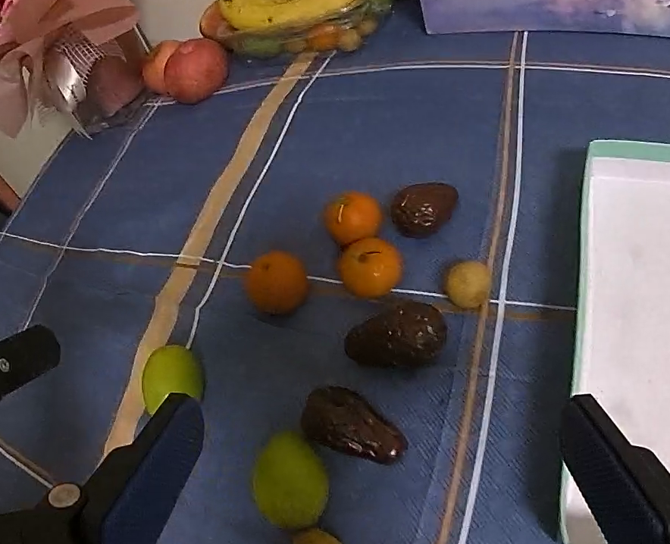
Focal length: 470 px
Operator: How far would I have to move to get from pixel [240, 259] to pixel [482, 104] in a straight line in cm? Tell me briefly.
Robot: About 22.2 cm, straight-line.
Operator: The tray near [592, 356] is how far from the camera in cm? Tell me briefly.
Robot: 21.3 cm from the camera.
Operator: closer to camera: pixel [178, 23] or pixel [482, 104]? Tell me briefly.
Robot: Pixel [482, 104], I think.
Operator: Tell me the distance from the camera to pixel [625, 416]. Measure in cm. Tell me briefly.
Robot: Maybe 19.0 cm.
